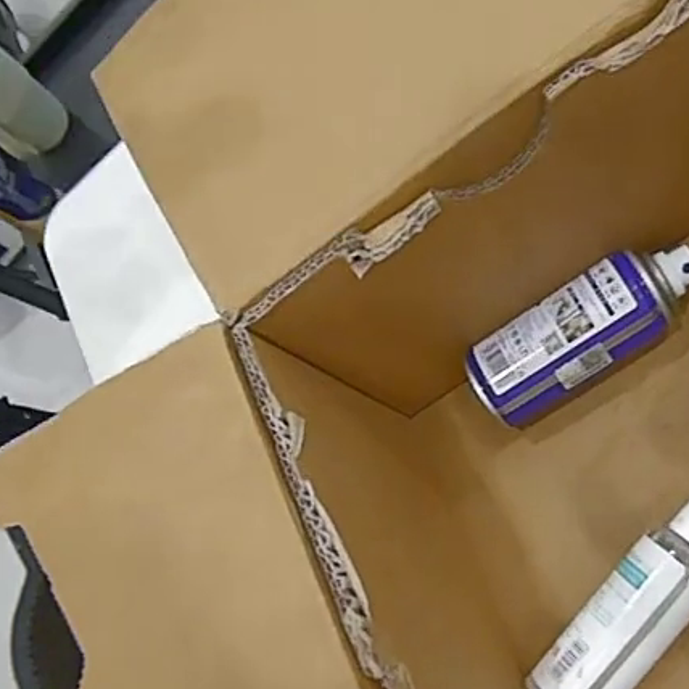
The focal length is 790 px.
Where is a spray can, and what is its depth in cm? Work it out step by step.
Position in the image: (618, 306)
Endpoints: (560, 286), (613, 366)
Apparent span = sqrt((613 - 560)^2 + (366 - 286)^2) = 96 px
Physical span ≈ 4.4 cm
Depth = focal length * physical span / apparent span = 790 * 4.4 / 96 = 36.2 cm
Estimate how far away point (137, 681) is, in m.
0.26
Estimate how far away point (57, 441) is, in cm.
29.7
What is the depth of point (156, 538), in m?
0.28
